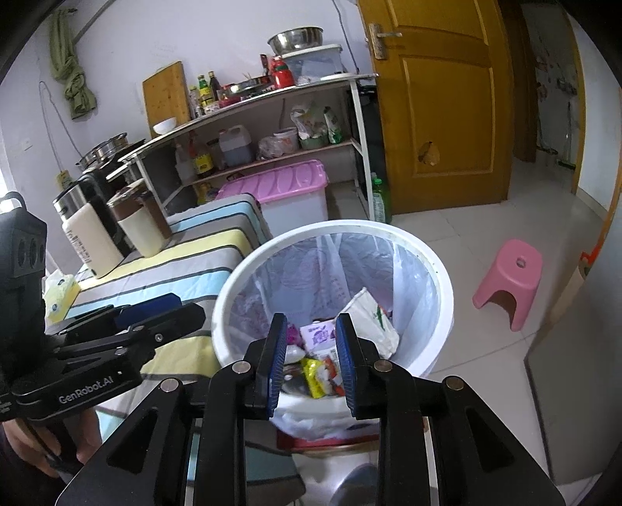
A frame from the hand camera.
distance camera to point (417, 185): 1.091 m.
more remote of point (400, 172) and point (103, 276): Point (400, 172).
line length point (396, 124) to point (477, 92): 0.510 m.
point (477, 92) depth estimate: 0.720 m.
